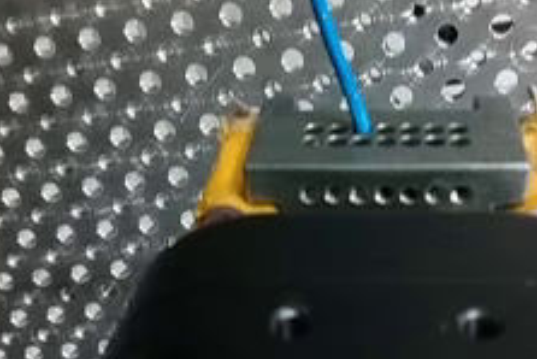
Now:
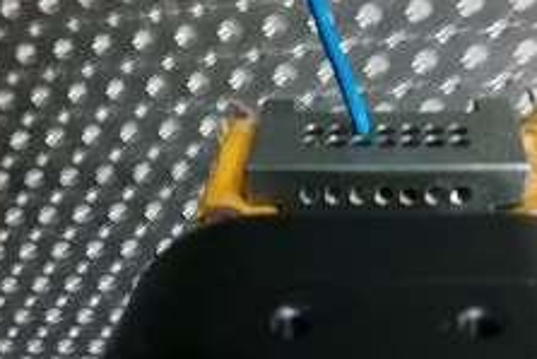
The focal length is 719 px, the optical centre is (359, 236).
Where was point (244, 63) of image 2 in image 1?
[51, 179]
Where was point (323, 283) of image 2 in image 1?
on the gripper
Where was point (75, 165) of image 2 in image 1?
out of view
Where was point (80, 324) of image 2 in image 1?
out of view
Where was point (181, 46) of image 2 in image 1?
out of view
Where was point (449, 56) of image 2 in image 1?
hidden
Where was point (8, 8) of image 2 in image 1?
out of view
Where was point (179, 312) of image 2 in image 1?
on the gripper
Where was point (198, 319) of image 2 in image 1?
on the gripper
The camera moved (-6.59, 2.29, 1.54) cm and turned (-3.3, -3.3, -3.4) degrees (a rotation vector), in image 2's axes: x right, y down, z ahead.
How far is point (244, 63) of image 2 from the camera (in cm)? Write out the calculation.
In image 1: (51, 179)
Lens distortion: small
With the camera's turn undone = (51, 179) rotated by (3.3, 3.3, 3.4) degrees = (102, 122)
Disparity in x = 102 − 244 = -142 px
Pixels from centre = 102 − 359 = -257 px
Depth = (focal length × move right − pixels from centre × move ahead) ÷ disparity = (719 × (-6.59) − (-257) × 1.54) ÷ (-142) = (-4738.21 − (-395.78)) ÷ (-142) = -4342.43 ÷ (-142) = 30.6 cm
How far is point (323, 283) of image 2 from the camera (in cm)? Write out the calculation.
In image 1: it moves with the camera, so can't triangulate
Depth by eye ≈ 8.3 cm
